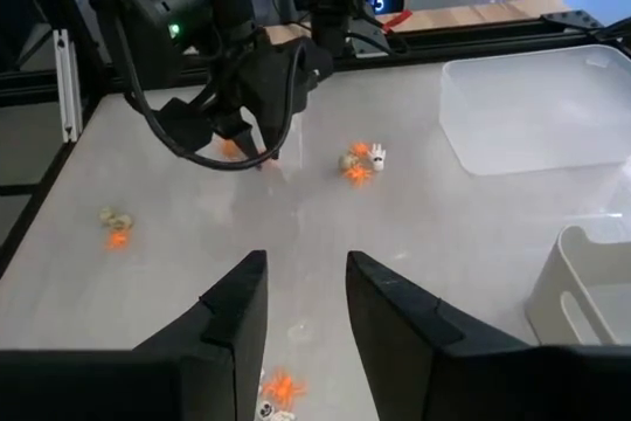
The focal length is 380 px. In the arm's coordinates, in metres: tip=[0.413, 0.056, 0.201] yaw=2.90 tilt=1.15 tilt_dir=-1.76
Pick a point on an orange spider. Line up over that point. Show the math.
Orange spider: pixel (279, 387)
Going straight down, the gripper lands: below the image
Gap right in the image ≈ -0.037 m
Gap up in the image ≈ 0.040 m
Image right, in the arm's axes = (cos(yaw), sin(yaw)) = (cos(2.90), sin(2.90)) = (-0.971, 0.239)
Image up, in the arm's axes = (-sin(yaw), cos(yaw)) = (-0.239, -0.971)
Move = gap right × image right + gap up × image up = -0.037 × (-0.971, 0.239) + 0.040 × (-0.239, -0.971) = (0.026, -0.048) m
New position = tip + move = (0.413, 0.056) + (0.026, -0.048) = (0.439, 0.008) m
Distance to move = √(0.026² + (-0.048)²) = 0.055 m
Already lined up (within 0.02 m)? 0.055 ≥ 0.02, so no
